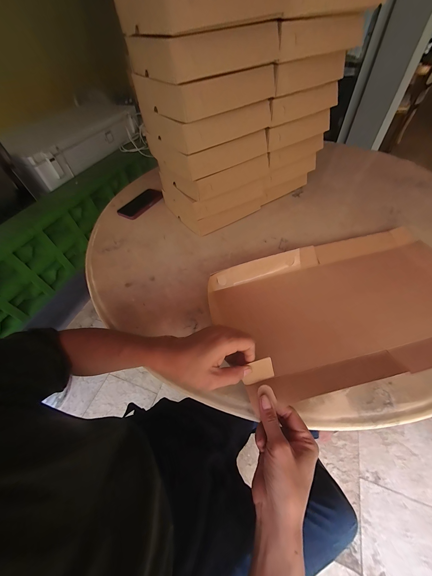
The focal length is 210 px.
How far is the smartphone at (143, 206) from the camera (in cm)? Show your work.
Opposite edges: (123, 217), (160, 190)
Real size parallel to the image plane ≈ 15.7 cm
Size in the image = √((160 − 123)² + (217 − 190)²) = 46 px
Distance from the camera = focal length × real size / size in the image = 210 × 15.7 / 46 = 71.7 cm
